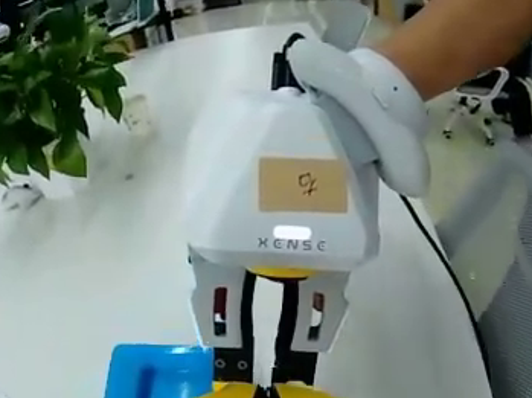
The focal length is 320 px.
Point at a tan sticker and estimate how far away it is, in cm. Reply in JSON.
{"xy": [293, 185], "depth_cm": 8.9}
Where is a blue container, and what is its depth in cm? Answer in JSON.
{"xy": [154, 378], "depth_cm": 30.1}
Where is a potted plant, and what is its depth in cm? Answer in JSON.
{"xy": [46, 70], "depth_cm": 33.7}
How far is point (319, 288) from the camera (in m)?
0.159
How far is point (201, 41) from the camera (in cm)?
122.4
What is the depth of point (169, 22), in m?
1.333
